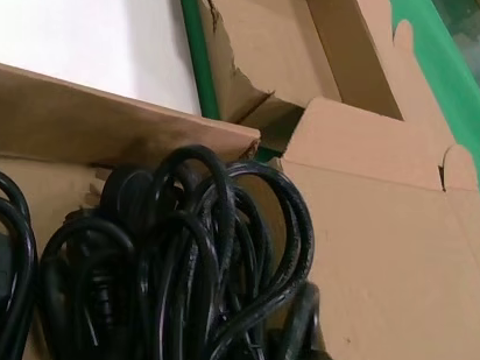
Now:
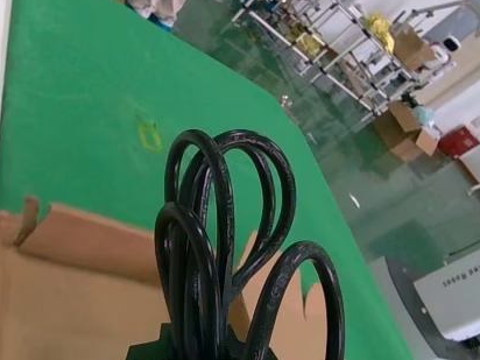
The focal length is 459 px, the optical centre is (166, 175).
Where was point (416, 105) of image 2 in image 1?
out of view
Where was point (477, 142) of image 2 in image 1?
out of view
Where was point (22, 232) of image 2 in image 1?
out of view
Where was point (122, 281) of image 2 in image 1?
out of view
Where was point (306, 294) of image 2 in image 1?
[396, 32]
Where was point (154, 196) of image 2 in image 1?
out of view
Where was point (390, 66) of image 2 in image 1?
out of view
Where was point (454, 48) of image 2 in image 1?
out of view
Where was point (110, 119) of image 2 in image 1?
out of view
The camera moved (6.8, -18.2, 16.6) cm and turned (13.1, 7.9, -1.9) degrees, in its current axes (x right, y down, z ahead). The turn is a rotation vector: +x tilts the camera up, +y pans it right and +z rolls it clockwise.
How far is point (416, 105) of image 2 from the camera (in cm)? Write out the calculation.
Match in image 1: out of view, so can't triangulate
Depth by eye: about 499.0 cm
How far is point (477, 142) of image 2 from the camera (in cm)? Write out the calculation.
Match in image 1: out of view, so can't triangulate
Depth by eye: about 607.5 cm
